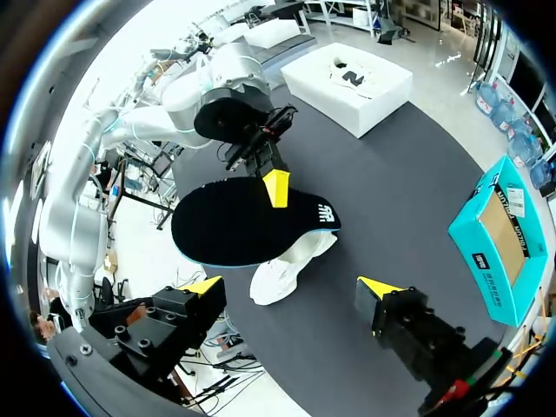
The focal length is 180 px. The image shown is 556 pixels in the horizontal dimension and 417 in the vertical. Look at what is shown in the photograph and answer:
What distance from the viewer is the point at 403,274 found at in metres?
0.389

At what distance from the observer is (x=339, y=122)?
535 mm

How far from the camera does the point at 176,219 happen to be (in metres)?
0.113

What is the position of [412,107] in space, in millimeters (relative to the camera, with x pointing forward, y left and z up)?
(481, -450, 396)

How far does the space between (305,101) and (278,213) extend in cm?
60.9

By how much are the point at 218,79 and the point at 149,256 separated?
246.8 cm

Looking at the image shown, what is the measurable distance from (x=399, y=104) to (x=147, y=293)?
2.958m

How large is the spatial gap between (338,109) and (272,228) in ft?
1.546

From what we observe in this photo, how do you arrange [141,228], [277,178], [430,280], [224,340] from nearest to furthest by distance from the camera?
[277,178] → [430,280] → [224,340] → [141,228]

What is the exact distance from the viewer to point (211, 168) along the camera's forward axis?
2.245 ft

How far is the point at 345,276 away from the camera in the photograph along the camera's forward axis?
17.17 inches

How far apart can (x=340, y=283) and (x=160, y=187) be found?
1.979 m

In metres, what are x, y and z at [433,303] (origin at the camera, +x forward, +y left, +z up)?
(0.335, -0.386, -0.242)

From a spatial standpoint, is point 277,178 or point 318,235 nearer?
point 277,178

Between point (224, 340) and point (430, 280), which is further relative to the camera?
point (224, 340)

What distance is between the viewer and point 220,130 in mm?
199

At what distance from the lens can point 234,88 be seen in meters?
0.214

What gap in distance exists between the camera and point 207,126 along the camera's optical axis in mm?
184

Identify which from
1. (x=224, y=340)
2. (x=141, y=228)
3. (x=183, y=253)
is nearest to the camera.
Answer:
(x=183, y=253)

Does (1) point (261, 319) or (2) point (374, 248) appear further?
(1) point (261, 319)

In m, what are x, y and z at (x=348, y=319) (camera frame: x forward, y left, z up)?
(0.403, -0.151, -0.275)

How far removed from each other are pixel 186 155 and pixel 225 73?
72.1 cm

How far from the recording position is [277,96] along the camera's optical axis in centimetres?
67.9
